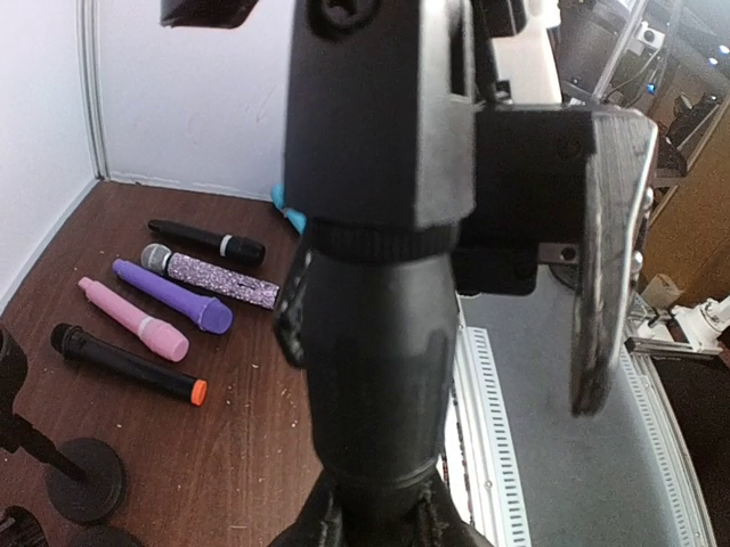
(1) distance from camera to the surface at (164, 274)?
A) 2428mm
B) 1155mm
C) 550mm
D) 261mm
Solution: C
(2) Give the depth of the surface at (275, 219) relative to the camera.
A) 734mm
B) 349mm
Solution: A
(3) Where along the depth axis is the surface at (536, 519), counting from the camera?
A) 841mm
B) 433mm
Solution: B
(4) Tell me how far into the scene the surface at (186, 295) sits, measured from the camera.
A) 303mm
B) 511mm
Solution: B
(5) I'm trying to tell which is farther from the camera, the surface at (366, 471) or the surface at (608, 405).
A) the surface at (608, 405)
B) the surface at (366, 471)
Solution: A
(6) Camera-to-surface at (130, 271) range?
A) 1007mm
B) 521mm
C) 270mm
Solution: B
